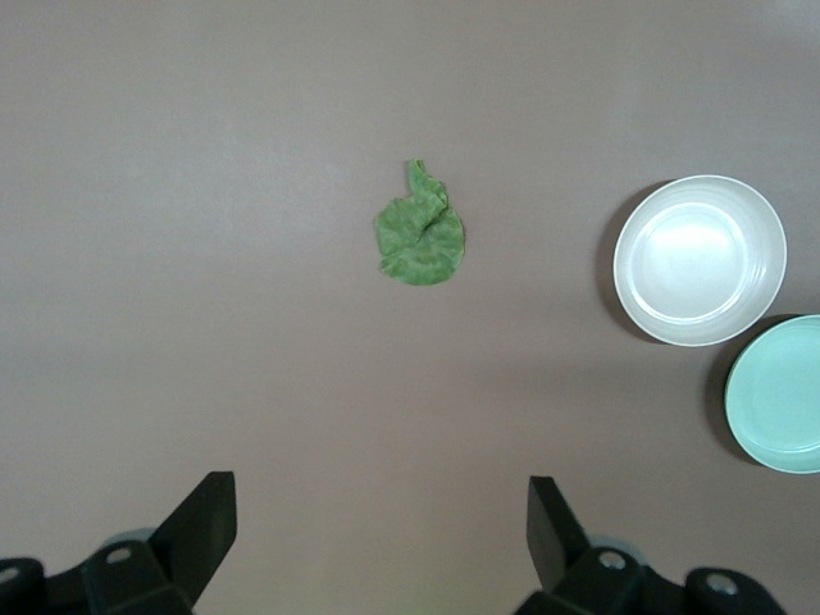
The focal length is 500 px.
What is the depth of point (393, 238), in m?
0.592
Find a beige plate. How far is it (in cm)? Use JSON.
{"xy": [698, 260], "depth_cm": 58.2}
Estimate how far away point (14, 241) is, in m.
0.604
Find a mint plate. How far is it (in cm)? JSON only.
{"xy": [780, 396], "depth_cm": 60.7}
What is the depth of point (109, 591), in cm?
9.3
